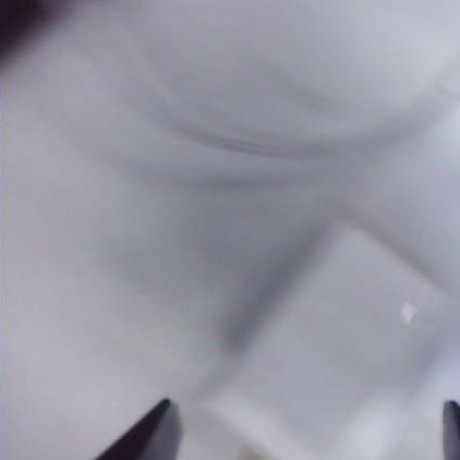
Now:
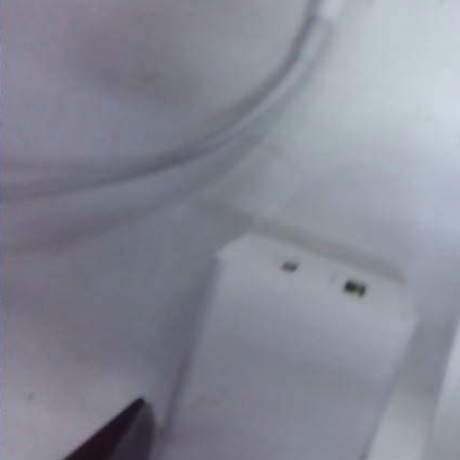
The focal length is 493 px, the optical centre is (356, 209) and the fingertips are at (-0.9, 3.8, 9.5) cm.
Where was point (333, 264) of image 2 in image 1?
[397, 254]
